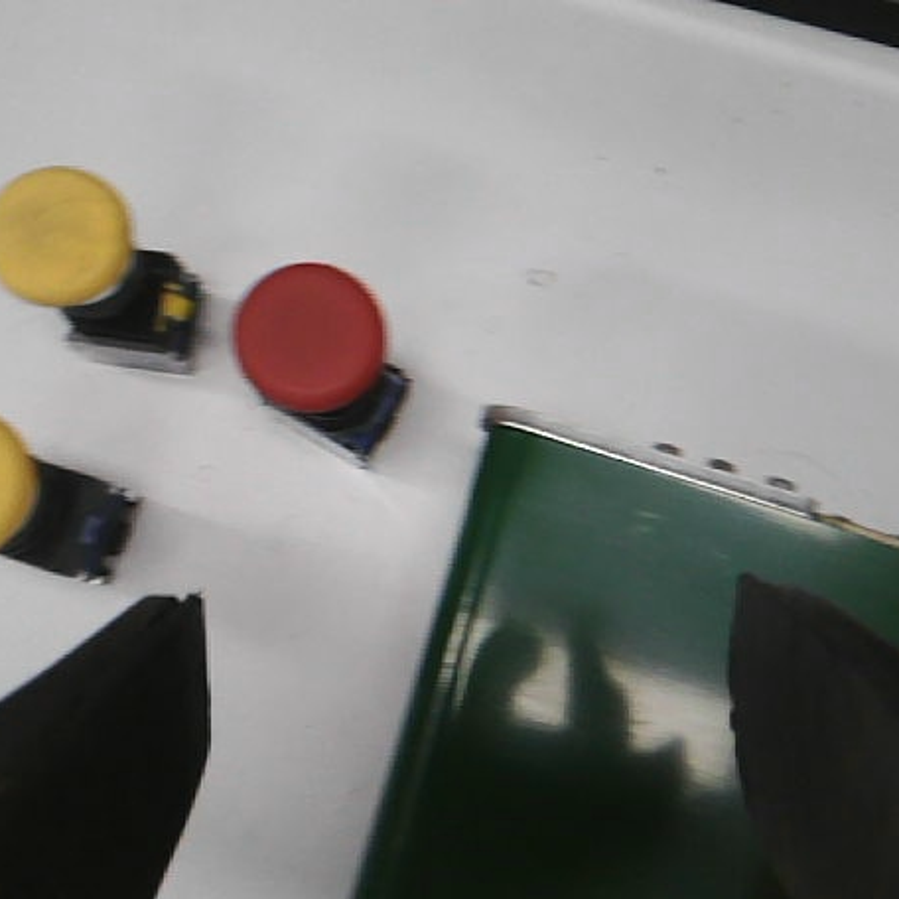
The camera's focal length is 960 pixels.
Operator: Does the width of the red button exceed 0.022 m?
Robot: Yes.
